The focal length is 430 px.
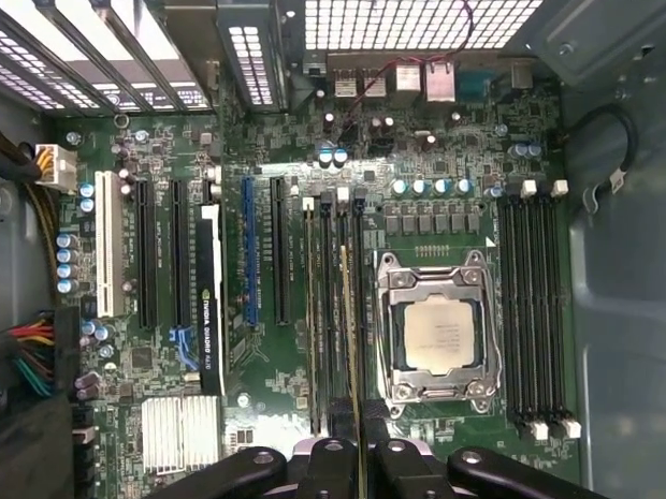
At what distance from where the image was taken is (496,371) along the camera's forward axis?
0.27 metres

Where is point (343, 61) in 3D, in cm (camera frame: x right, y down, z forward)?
(0.6, -10.8, 24.4)

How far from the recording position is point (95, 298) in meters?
0.25

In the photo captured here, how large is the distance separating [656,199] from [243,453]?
0.738ft

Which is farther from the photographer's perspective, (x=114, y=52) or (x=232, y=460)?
(x=114, y=52)

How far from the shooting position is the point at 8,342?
20.4 cm

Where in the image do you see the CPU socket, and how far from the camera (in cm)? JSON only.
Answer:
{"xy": [438, 332], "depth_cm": 26.1}

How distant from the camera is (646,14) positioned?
171mm

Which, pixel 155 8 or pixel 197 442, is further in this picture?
pixel 197 442

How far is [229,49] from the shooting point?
0.19 metres

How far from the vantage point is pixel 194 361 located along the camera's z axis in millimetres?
255

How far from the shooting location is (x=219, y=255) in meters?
0.19

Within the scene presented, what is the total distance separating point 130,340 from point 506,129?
10.68 inches

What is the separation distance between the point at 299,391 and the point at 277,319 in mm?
48

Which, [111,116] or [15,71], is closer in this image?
[15,71]

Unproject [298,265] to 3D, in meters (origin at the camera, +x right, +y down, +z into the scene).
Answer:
(-0.022, 0.010, 0.264)

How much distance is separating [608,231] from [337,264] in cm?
16.0

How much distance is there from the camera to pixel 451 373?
0.853 ft
